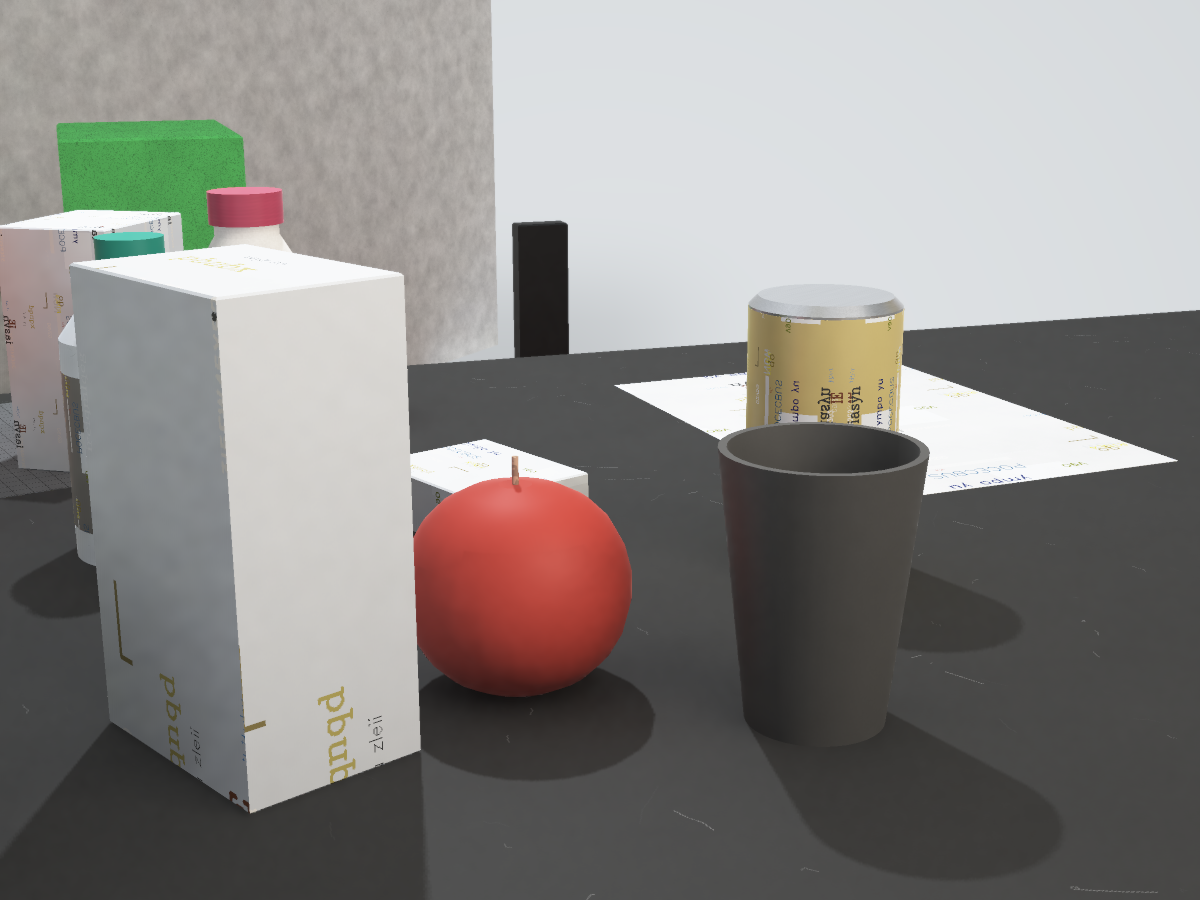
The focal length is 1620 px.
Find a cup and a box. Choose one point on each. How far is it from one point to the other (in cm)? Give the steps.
Cup: pixel (819, 572), depth ≈ 51.9 cm
Box: pixel (252, 512), depth ≈ 47.7 cm
Offset in the image plane ≈ 17.4 cm
Depth offset = 51.9 − 47.7 = 4.2 cm
Total distance = √(offset in the image plane² + depth offset²) = √(17.4² + 4.2²) = 17.9 cm
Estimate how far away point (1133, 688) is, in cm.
58.8
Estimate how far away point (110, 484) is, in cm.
52.8
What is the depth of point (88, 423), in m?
0.532
